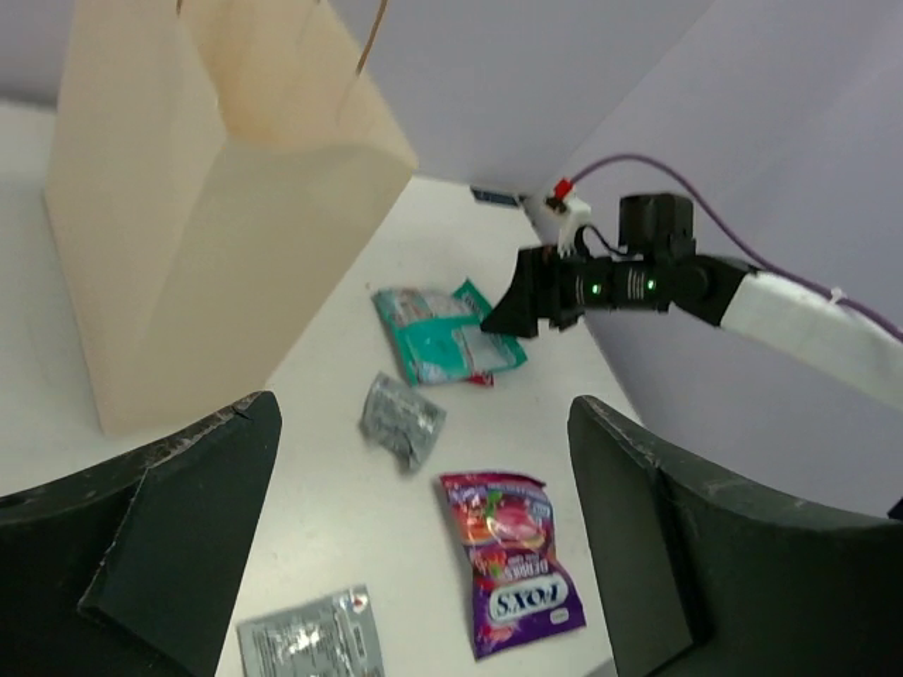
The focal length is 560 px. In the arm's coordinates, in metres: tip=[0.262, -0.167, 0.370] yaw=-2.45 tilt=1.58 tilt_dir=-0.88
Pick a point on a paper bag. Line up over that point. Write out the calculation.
Paper bag: pixel (233, 155)
Spot straight below the gripper: (154, 645)
Offset right in the picture ~ -0.069 m (measured parallel to the ground, though from here the point appears right of the landing spot)
Offset up in the picture ~ 0.145 m
Picture right, in the arm's axes = (cos(yaw), sin(yaw)) = (cos(-2.45), sin(-2.45)) = (-0.770, -0.638)
Picture up, in the arm's axes = (-sin(yaw), cos(yaw)) = (0.638, -0.770)
Move = offset right * picture right + offset up * picture up = -0.069 * (-0.770, -0.638) + 0.145 * (0.638, -0.770) = (0.146, -0.068) m
Target = tip + move = (0.262, -0.167) + (0.146, -0.068) = (0.408, -0.235) m
Distance to move = sqrt(0.146**2 + (-0.068)**2) = 0.161 m
Lined up before moving (within 0.02 m)? 0.161 >= 0.02, so no
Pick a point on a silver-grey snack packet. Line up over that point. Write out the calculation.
Silver-grey snack packet: pixel (325, 638)
Spot straight below the gripper: (154, 645)
Offset right in the picture ~ 0.123 m
Offset up in the picture ~ 0.017 m
Picture right, in the arm's axes = (cos(yaw), sin(yaw)) = (cos(-2.45), sin(-2.45)) = (-0.770, -0.638)
Picture up, in the arm's axes = (-sin(yaw), cos(yaw)) = (0.638, -0.770)
Move = offset right * picture right + offset up * picture up = 0.123 * (-0.770, -0.638) + 0.017 * (0.638, -0.770) = (-0.084, -0.092) m
Target = tip + move = (0.262, -0.167) + (-0.084, -0.092) = (0.178, -0.259) m
Distance to move = sqrt((-0.084)**2 + (-0.092)**2) = 0.125 m
Lined up before moving (within 0.02 m)? 0.125 >= 0.02, so no
